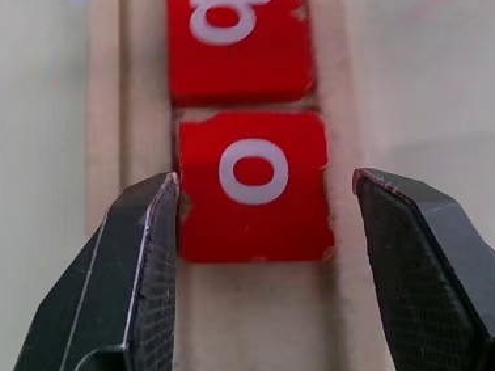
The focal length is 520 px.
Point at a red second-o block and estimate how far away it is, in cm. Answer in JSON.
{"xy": [252, 165], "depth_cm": 10.3}
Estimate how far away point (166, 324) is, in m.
0.075
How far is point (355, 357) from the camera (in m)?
0.099
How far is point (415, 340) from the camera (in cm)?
7.1
